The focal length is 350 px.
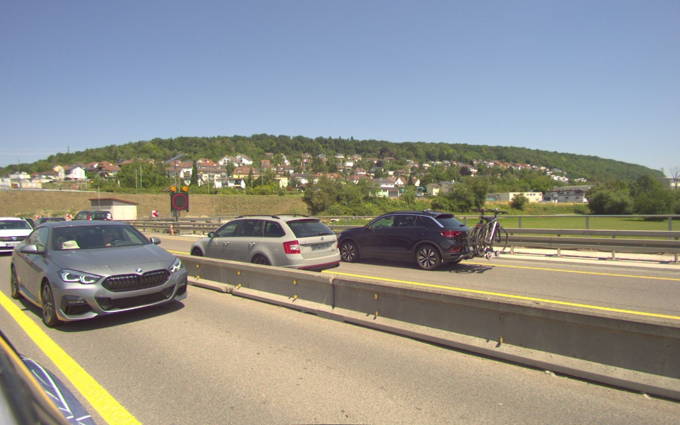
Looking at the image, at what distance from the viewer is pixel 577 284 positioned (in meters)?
7.09

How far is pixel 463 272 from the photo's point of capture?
8.72 meters

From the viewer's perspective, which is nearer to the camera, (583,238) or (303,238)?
(303,238)

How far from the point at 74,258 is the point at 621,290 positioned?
9.48 meters

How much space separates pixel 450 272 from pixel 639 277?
3.90 metres

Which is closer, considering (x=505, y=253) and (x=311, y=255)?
(x=311, y=255)

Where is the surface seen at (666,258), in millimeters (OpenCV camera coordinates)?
(9041, 1244, 9637)

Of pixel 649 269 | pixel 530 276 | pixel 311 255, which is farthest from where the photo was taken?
pixel 649 269

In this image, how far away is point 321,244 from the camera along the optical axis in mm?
6899

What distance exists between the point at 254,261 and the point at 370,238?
3.84 m

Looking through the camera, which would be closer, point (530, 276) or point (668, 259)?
point (530, 276)

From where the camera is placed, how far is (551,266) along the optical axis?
9.68 meters

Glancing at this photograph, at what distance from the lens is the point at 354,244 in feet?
25.5

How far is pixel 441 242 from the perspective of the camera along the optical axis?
8.81 meters

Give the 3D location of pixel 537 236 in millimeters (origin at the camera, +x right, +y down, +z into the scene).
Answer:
(6268, 767, 10944)

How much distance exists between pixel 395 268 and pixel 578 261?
205 inches

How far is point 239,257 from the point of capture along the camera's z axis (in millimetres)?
7914

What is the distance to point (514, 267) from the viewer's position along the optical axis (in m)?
9.46

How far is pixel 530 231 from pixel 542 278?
4.87 feet

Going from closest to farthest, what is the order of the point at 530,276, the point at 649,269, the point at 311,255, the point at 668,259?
the point at 311,255 < the point at 530,276 < the point at 649,269 < the point at 668,259

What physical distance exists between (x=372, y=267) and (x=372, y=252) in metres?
0.61

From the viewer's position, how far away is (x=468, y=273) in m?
8.57

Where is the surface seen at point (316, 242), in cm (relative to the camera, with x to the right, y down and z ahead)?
(-35, 58, 682)
